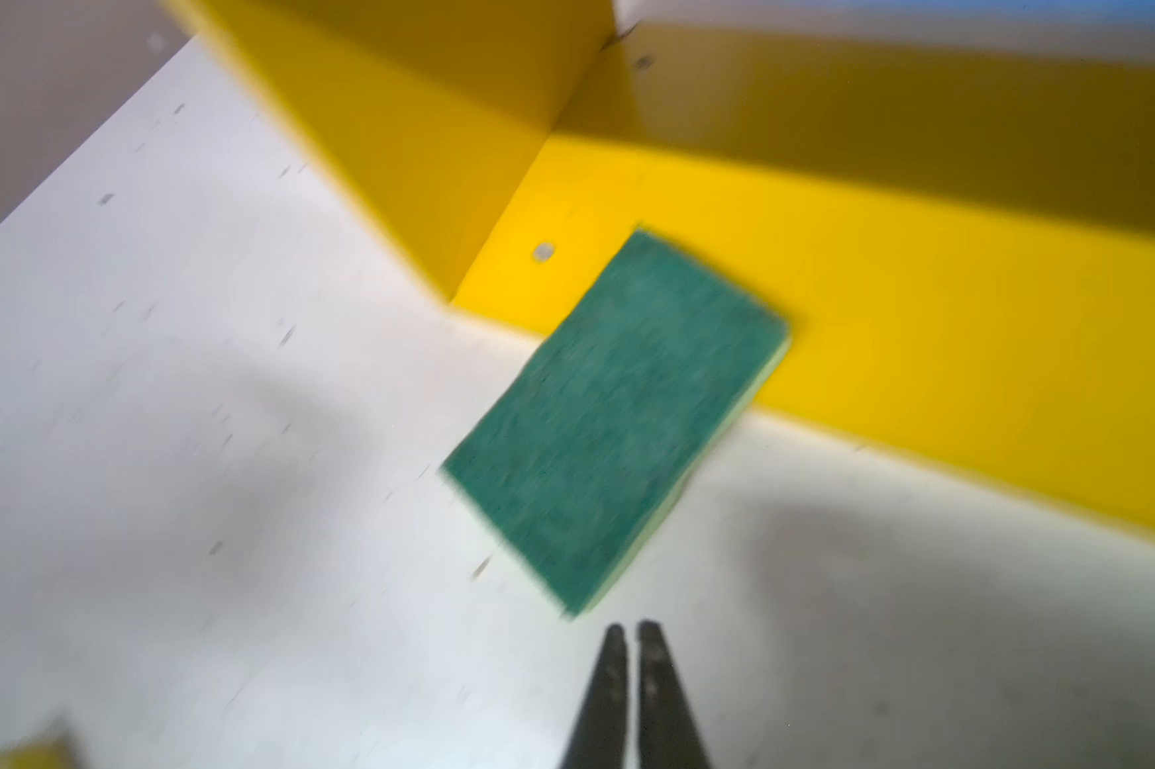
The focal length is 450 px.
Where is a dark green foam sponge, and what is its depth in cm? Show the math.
Position in the image: (585, 448)
Opposite edges: (510, 543), (726, 282)
Size in pixels = √((726 − 510)² + (543 − 282)²) = 339 px
Real size ≈ 11.3 cm
Distance = focal length × real size ÷ size in pixels = 450 × 11.3 ÷ 339 = 15.0 cm
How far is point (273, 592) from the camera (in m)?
0.17
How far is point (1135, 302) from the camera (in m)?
0.15
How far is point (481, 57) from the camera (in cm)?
18.2
